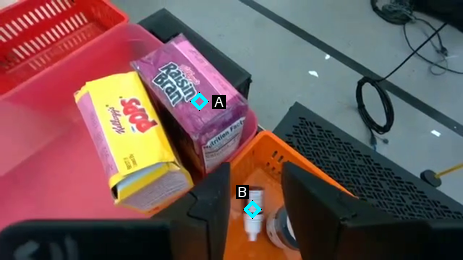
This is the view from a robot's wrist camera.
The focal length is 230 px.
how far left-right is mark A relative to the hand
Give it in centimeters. Roughly 3.0 cm left.
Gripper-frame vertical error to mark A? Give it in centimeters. Go 2.4 cm up.
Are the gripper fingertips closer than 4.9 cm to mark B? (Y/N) N
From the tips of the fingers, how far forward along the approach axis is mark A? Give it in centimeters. Mark A: 4.0 cm.
